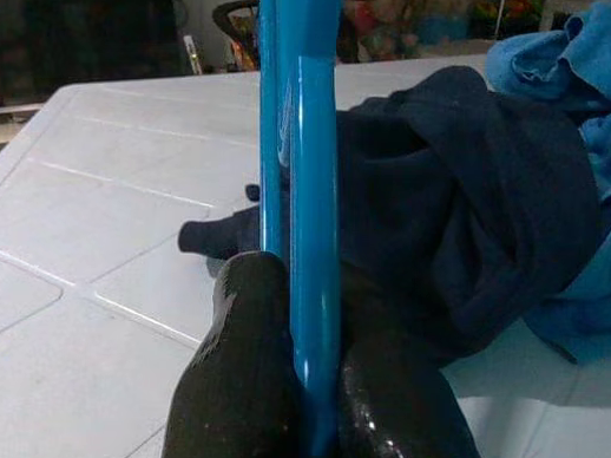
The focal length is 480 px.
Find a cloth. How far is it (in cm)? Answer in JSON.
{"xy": [576, 67], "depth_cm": 28.2}
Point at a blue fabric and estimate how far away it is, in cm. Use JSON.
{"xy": [589, 319], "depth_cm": 19.9}
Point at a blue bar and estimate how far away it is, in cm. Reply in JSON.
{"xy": [273, 235], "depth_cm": 11.5}
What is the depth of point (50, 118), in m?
0.584
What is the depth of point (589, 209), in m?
0.159
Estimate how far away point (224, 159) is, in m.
0.437
